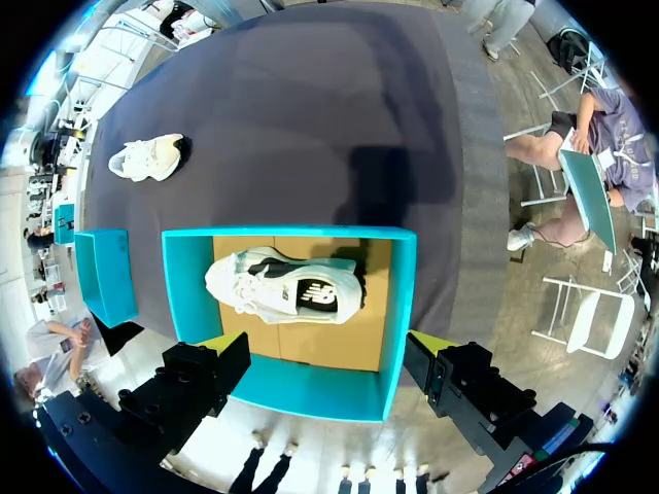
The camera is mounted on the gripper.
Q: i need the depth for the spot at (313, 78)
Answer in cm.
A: about 34 centimeters
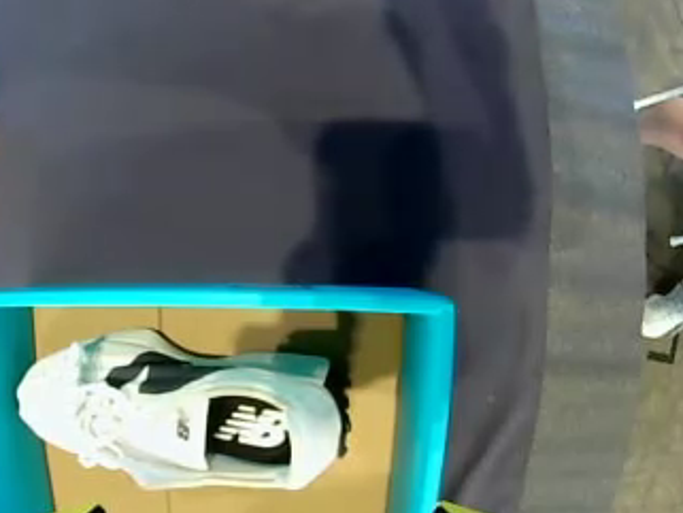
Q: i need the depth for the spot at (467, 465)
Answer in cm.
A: about 36 centimeters
